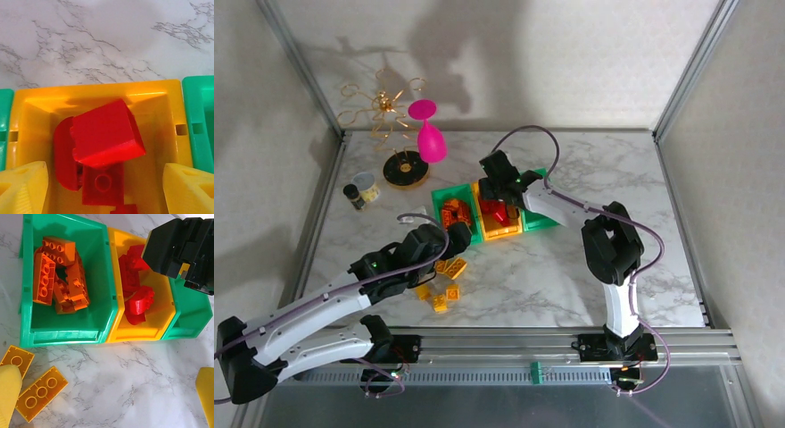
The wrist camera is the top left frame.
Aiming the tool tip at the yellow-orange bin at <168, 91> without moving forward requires 1.6 in to the right and 0.8 in up.
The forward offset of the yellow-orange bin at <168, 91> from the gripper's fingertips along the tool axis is 2.0 in.
